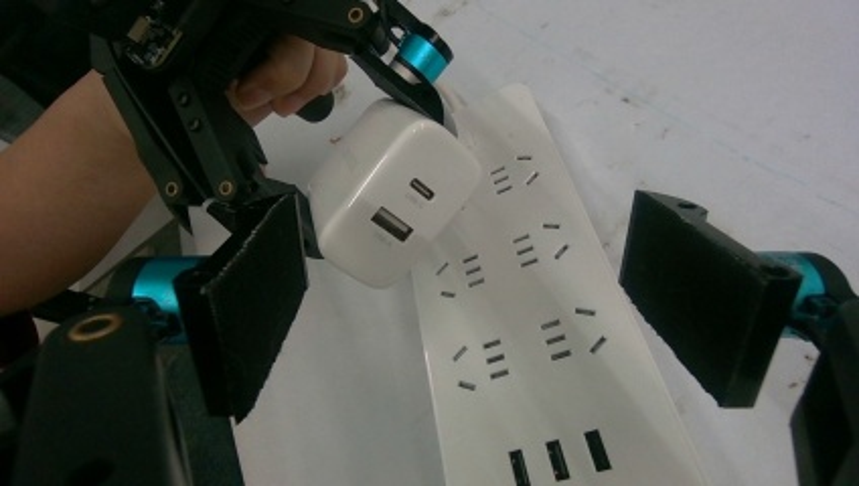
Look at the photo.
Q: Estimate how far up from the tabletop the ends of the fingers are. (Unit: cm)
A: 10.7
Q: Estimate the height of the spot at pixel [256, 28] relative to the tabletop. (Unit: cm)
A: 13.7
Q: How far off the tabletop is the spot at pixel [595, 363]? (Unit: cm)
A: 2.9
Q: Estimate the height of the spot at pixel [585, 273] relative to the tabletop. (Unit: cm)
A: 2.9
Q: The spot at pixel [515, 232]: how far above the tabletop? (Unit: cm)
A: 2.9
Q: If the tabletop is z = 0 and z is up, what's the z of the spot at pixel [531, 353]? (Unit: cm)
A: 2.9
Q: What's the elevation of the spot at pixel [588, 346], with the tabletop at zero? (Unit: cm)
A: 3.0
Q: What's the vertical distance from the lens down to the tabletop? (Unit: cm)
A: 20.1
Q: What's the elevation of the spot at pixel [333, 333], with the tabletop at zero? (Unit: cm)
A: 0.0
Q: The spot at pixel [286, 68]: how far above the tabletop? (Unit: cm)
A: 11.5
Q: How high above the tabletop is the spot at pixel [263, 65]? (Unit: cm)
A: 12.1
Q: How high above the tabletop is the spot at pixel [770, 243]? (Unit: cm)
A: 0.0
